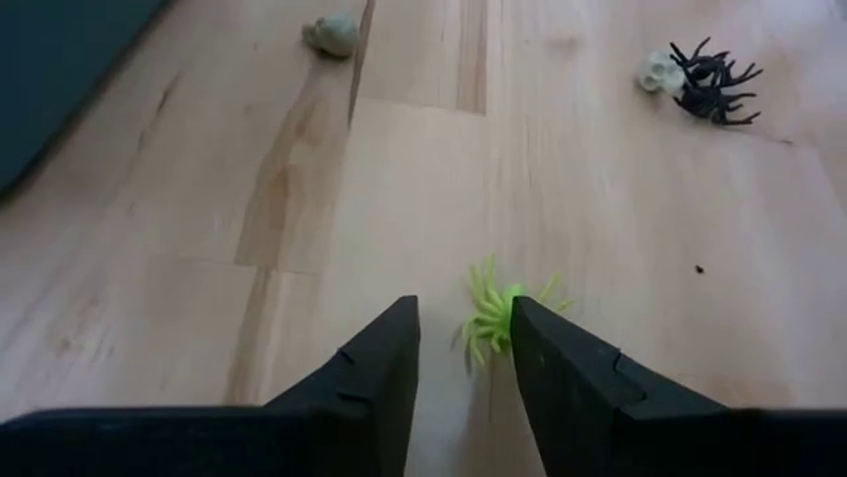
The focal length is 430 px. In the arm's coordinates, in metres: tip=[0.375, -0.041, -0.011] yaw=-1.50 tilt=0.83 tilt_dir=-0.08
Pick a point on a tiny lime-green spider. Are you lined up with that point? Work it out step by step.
Tiny lime-green spider: pixel (492, 314)
Going straight down, the gripper lands at: (466, 317)
Offset right in the image ≈ 0.007 m
Offset up in the image ≈ 0.001 m
Image right, in the arm's axes = (cos(yaw), sin(yaw)) = (cos(-1.50), sin(-1.50)) = (0.071, -0.997)
Image up, in the arm's axes = (-sin(yaw), cos(yaw)) = (0.997, 0.071)
Move = offset right * image right + offset up * image up = 0.007 * (0.071, -0.997) + 0.001 * (0.997, 0.071) = (0.001, -0.007) m
Target = tip + move = (0.375, -0.041) + (0.001, -0.007) = (0.376, -0.048) m
Length of the move = sqrt(0.001^2 + (-0.007)^2) = 0.007 m
Lined up (within 0.02 m)? 0.007 < 0.02, so yes
